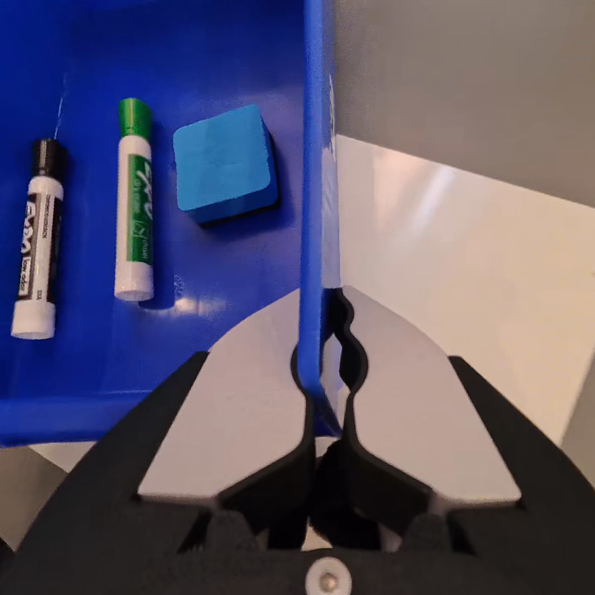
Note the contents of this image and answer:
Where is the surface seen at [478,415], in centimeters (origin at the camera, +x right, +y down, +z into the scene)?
(3.7, 2.5, 7.5)

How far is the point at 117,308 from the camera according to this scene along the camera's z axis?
21.2 centimetres

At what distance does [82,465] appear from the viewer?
70 mm

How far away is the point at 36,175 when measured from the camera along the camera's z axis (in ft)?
0.730

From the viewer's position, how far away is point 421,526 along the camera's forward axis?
0.056m

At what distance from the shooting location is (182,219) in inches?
8.41

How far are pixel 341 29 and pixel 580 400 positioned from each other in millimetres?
239

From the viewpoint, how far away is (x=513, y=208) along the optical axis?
0.603ft

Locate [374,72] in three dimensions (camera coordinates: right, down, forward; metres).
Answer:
(0.046, -0.127, 0.224)

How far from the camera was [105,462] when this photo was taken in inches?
2.77

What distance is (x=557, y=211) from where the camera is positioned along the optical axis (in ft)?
0.583

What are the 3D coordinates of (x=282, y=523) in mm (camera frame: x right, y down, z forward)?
(-6, 104, 174)

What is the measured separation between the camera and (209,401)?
3.23 inches
